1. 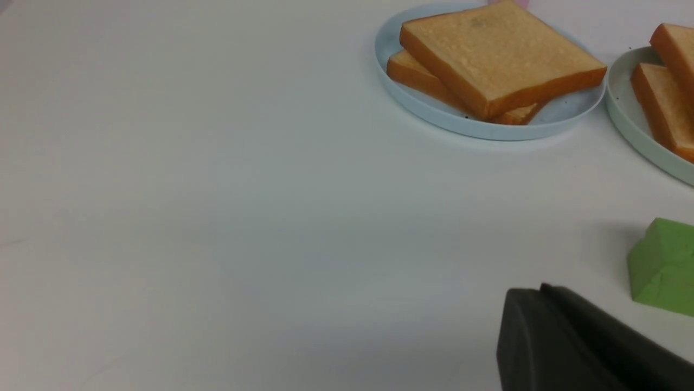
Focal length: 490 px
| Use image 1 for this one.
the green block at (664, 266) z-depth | 24.8 centimetres |
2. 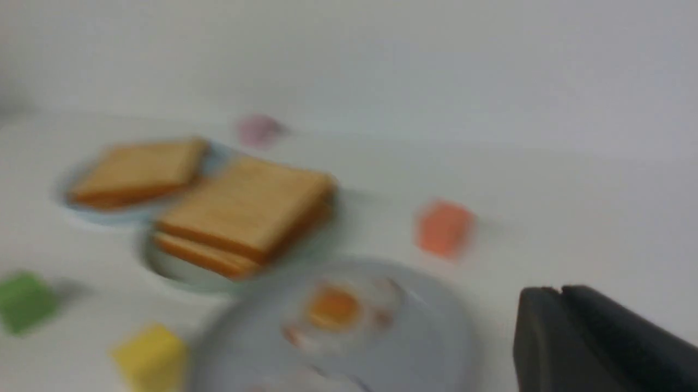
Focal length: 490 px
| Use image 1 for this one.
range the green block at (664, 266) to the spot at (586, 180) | 10.3 centimetres |
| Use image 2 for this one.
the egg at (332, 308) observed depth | 36.2 centimetres |
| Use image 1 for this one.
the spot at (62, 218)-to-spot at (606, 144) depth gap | 8.7 centimetres |
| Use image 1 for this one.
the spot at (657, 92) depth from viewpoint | 37.9 centimetres |
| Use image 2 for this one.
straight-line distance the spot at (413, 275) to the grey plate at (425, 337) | 5.7 centimetres |
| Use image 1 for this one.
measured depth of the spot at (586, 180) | 34.0 centimetres |
